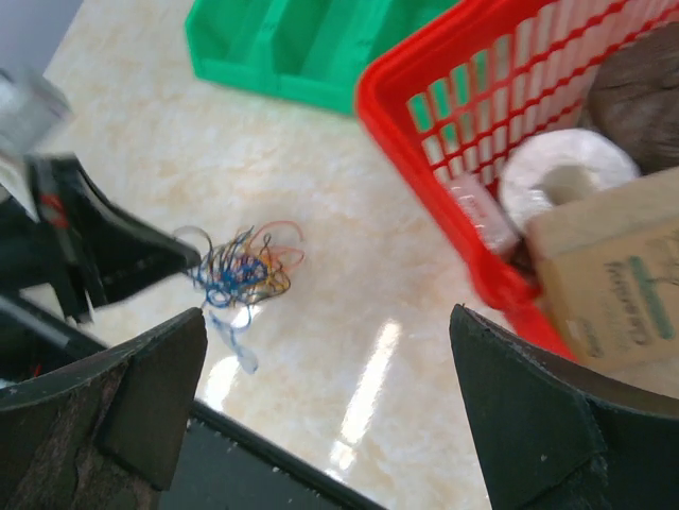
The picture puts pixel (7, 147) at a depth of 218 mm.
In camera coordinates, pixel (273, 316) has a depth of 477 mm.
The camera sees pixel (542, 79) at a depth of 310 mm.
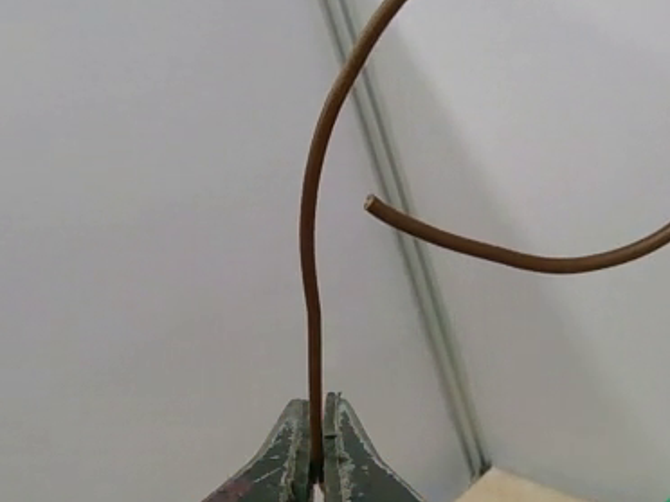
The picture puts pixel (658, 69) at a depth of 669 mm.
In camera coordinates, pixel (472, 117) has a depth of 869 mm.
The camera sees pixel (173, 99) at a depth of 827 mm.
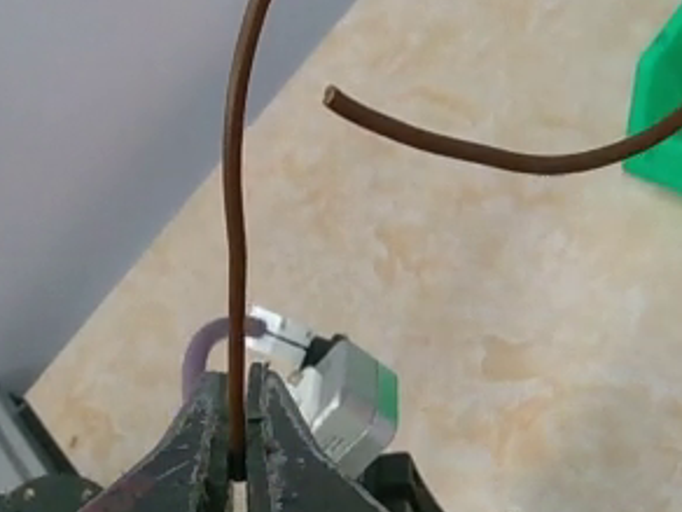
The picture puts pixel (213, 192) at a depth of 742 mm.
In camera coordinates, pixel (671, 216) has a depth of 535 mm.
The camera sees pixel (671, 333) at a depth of 499 mm.
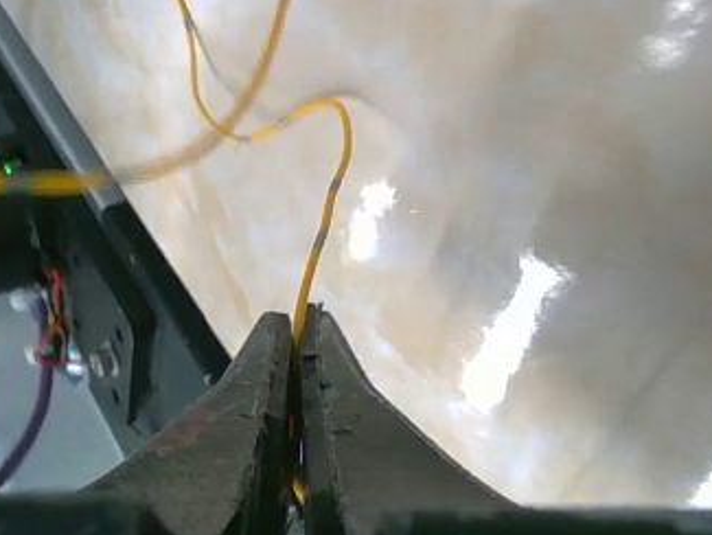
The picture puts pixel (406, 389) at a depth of 188 mm.
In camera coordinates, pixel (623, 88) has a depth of 118 mm.
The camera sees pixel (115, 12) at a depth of 255 mm.
